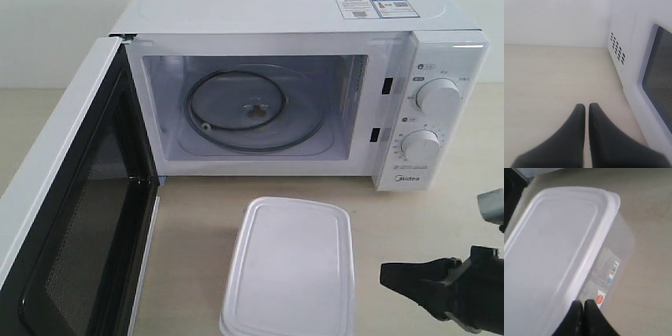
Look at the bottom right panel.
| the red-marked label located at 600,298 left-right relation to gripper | right |
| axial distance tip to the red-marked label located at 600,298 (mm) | 66 |
